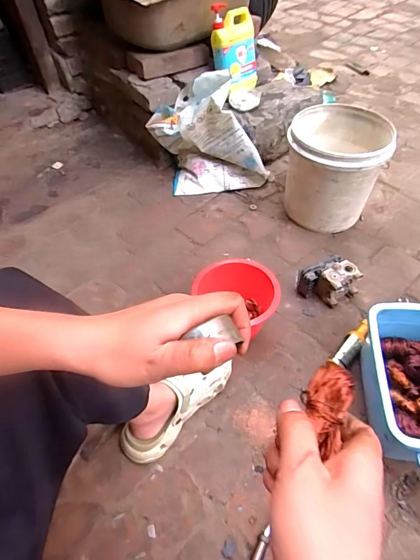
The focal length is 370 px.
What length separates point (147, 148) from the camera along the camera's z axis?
124.2cm

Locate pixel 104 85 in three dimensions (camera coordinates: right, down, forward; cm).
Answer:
(-36.6, -67.4, 128.2)

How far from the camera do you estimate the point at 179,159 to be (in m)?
1.203

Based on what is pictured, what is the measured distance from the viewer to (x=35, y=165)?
1312 millimetres

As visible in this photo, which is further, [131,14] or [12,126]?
[12,126]

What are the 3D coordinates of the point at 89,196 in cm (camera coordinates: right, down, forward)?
(-38.9, -27.0, 119.2)

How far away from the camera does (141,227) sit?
3.559ft

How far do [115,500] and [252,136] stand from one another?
0.949 metres

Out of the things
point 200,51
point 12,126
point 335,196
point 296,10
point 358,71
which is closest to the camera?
point 335,196

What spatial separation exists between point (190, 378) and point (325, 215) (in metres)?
0.562

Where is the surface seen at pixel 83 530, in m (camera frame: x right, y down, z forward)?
(-0.216, 0.427, 0.631)

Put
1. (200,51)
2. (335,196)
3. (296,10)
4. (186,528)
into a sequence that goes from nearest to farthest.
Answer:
(186,528) → (335,196) → (200,51) → (296,10)

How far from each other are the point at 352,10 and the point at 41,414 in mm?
2193

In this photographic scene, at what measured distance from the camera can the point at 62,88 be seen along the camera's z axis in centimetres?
138.1

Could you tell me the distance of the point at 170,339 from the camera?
252 mm

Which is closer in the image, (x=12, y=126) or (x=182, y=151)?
(x=182, y=151)

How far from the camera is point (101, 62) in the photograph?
1202mm

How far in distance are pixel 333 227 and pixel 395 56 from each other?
3.374ft

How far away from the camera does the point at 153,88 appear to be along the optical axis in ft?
3.550

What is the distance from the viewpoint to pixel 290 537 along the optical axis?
174 mm

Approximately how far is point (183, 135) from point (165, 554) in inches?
38.67

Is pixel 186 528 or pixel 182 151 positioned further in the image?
pixel 182 151

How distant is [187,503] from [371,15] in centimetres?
212.0
